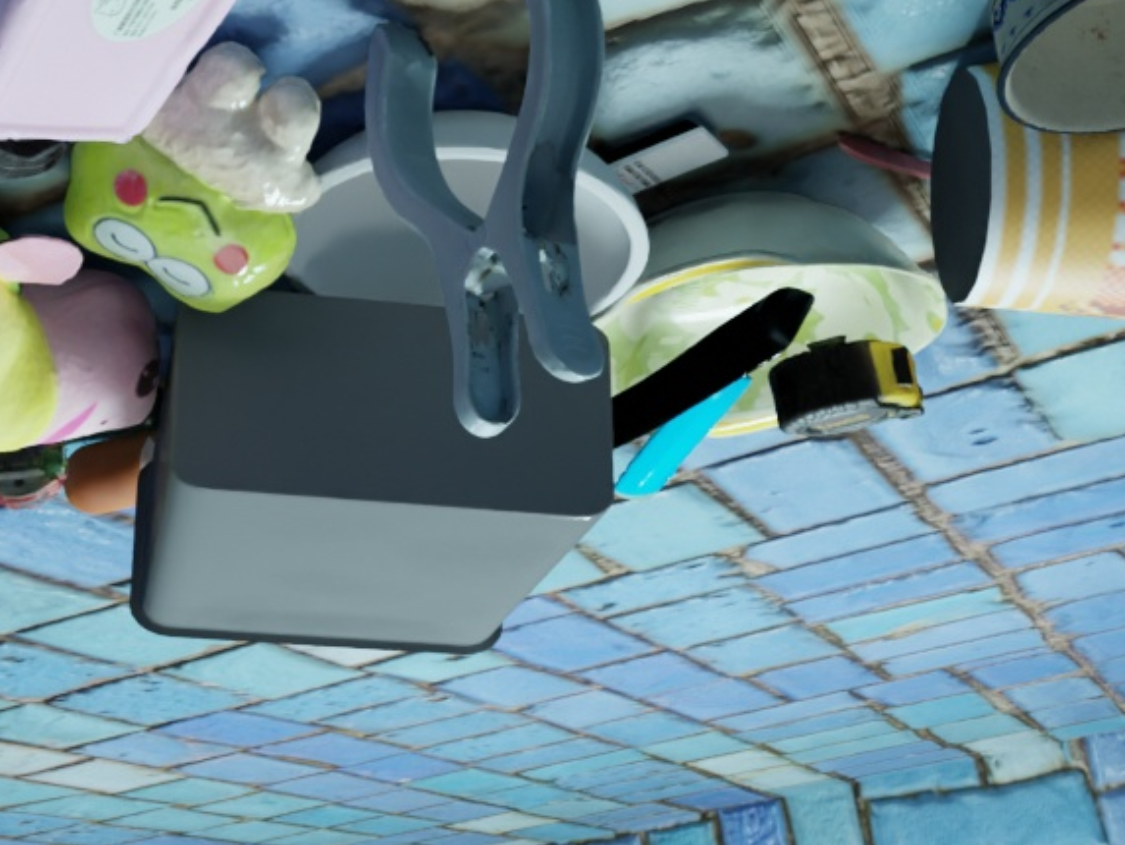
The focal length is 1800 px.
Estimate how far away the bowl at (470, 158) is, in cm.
72.7
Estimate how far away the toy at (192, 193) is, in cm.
67.1
